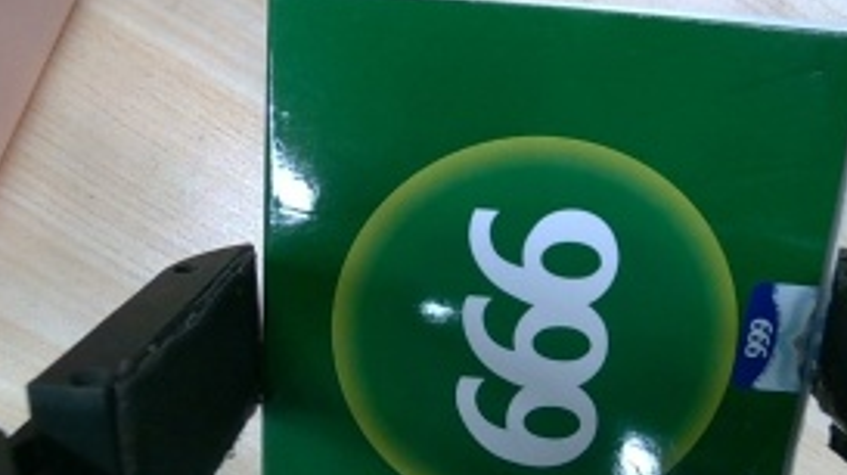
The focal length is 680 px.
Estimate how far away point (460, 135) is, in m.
0.081
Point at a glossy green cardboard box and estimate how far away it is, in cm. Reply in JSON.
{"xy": [560, 166], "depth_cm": 8.1}
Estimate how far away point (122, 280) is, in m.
0.171
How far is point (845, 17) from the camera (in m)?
0.155
